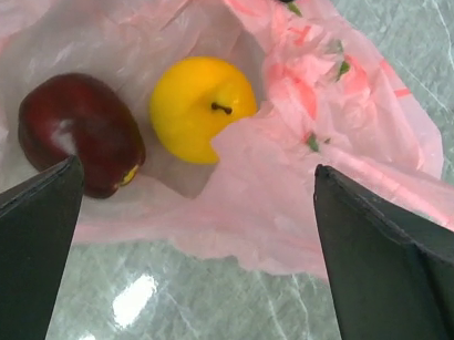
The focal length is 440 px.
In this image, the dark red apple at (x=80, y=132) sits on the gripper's left.
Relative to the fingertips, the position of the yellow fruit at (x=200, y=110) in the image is higher.
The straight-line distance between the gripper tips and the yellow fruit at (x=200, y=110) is 16.0 centimetres.
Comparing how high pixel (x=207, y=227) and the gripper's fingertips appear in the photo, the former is lower.
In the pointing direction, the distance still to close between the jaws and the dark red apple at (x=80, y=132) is 8.3 centimetres.
